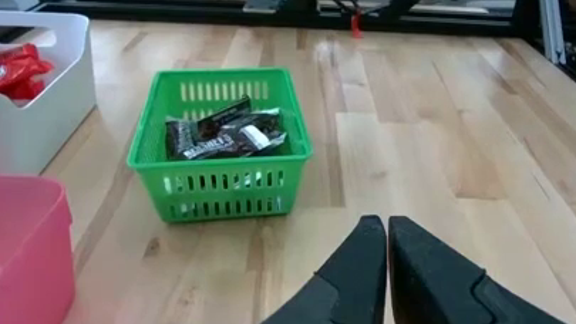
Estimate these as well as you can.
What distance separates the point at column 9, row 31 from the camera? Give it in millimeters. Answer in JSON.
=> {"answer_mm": 482}
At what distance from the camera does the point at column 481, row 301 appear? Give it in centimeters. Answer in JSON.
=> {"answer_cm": 6.3}
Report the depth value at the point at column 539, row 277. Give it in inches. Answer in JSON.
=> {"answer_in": 10.7}
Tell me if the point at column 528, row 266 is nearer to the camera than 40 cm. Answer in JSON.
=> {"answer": true}
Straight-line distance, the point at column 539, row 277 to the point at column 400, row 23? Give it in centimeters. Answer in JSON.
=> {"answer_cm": 49.5}
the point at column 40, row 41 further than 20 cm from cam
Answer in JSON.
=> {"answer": true}
